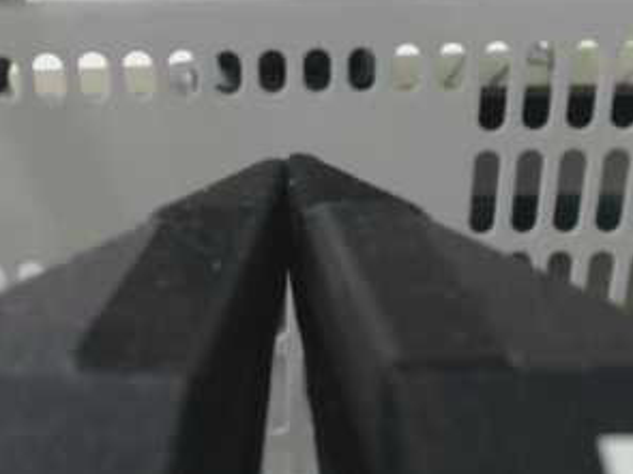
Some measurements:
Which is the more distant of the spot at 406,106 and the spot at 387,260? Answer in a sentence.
That's the spot at 406,106.
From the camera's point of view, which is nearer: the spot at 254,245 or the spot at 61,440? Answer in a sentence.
The spot at 61,440 is in front.
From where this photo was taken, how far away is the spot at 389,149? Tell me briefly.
Somewhere near 43.4 cm.
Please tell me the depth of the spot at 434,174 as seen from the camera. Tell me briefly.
43.9 cm.
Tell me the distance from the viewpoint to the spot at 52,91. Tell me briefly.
Roughly 42.0 cm.
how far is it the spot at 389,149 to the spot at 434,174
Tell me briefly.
approx 1.7 cm
